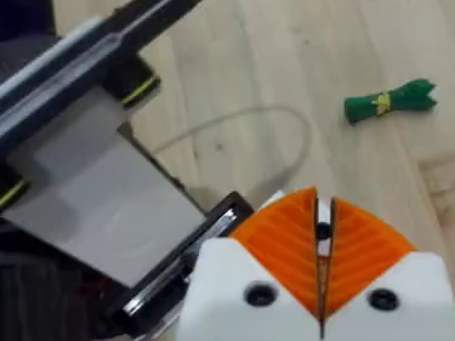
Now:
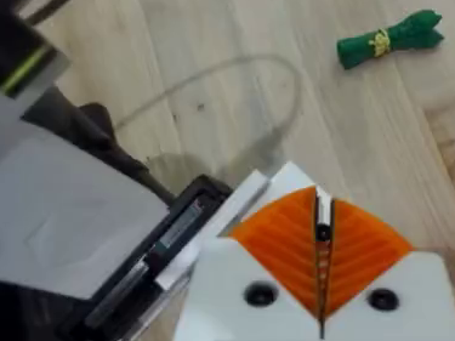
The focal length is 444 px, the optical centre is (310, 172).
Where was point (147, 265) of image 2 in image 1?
[183, 263]
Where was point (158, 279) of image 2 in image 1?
[186, 279]
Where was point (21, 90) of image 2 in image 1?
[132, 105]
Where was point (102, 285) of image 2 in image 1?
[144, 277]
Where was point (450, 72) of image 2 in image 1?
[442, 132]
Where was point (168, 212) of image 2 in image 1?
[205, 219]
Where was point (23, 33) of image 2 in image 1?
[143, 65]
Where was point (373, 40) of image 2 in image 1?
[375, 100]
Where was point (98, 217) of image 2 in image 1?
[153, 216]
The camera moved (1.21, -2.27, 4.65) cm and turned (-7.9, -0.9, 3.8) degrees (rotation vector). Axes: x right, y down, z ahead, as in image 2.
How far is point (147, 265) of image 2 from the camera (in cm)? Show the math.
Match in image 1: (183, 263)
Lens distortion: small
With the camera's turn undone = (183, 263) rotated by (7.9, 0.9, -3.8) degrees = (197, 208)
Parallax in y = 208 - 265 = -57 px
Pixels from centre = 208 - 172 = 36 px
Depth = (focal length · move down - pixels from centre · move ahead) / parallax = (444 · (-2.27) - 36 · 4.65) / (-57) = (-1007.88 - 167.4) / (-57) = -1175.28 / (-57) = 20.6 cm
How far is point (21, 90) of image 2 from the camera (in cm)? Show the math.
Match in image 1: (132, 105)
Lens distortion: small
With the camera's turn undone = (132, 105) rotated by (7.9, 0.9, -3.8) degrees = (129, 54)
Parallax in x = 129 - 21 = 108 px
Pixels from centre = 129 - 310 = -181 px
Depth = (focal length · move right - pixels from centre · move ahead) / parallax = (444 · 1.21 - (-181) · 4.65) / 108 = (537.24 - (-841.65)) / 108 = 1378.89 / 108 = 12.8 cm
